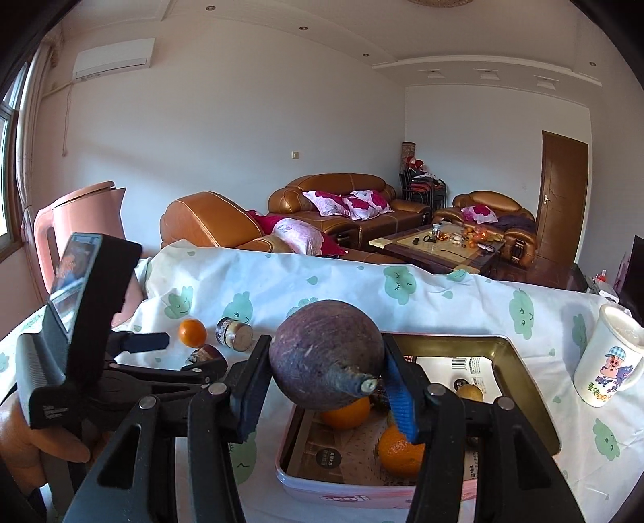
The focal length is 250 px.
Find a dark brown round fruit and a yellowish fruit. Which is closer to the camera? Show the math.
Dark brown round fruit: at (327, 351), depth ≈ 9.1 cm
Yellowish fruit: at (345, 418), depth ≈ 16.3 cm
Compare the depths: 9.1 < 16.3
Answer: dark brown round fruit
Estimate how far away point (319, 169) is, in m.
2.96
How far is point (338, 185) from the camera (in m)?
2.89
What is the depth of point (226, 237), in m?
1.09
